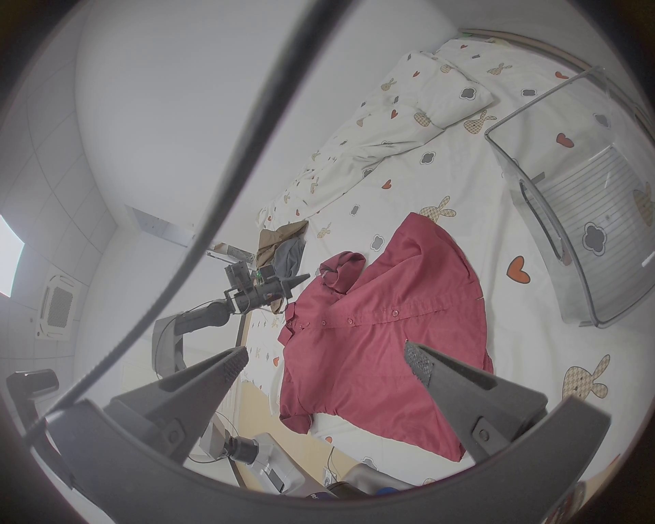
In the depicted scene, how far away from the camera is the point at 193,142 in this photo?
3.397 feet

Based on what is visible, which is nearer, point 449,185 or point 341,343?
point 449,185

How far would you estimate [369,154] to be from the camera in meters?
0.529

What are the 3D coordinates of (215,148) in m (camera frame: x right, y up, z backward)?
(-0.878, 0.894, -1.093)

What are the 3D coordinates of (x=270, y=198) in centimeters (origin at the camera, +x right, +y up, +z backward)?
(-50.8, 57.3, -148.7)

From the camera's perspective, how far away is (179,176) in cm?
132.4

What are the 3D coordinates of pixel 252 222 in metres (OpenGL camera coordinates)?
(-0.812, 0.428, -1.823)

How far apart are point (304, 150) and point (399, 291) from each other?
3.701ft

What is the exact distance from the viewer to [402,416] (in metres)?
0.227

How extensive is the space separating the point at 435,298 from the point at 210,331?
11.008ft

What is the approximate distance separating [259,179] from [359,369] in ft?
4.798

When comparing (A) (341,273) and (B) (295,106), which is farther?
(B) (295,106)

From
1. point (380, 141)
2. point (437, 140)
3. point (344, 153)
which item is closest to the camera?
point (437, 140)

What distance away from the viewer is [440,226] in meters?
0.310

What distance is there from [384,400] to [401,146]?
636 millimetres

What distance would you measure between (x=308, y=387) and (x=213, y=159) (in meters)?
1.680

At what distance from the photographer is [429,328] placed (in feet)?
0.859

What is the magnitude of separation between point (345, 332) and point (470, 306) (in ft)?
0.967

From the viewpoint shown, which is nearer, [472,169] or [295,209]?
[472,169]

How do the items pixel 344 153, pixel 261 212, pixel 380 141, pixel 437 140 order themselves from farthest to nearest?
pixel 261 212 → pixel 344 153 → pixel 380 141 → pixel 437 140

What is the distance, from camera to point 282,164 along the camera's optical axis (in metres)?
1.175

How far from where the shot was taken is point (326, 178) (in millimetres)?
729

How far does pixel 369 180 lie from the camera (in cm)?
57.8
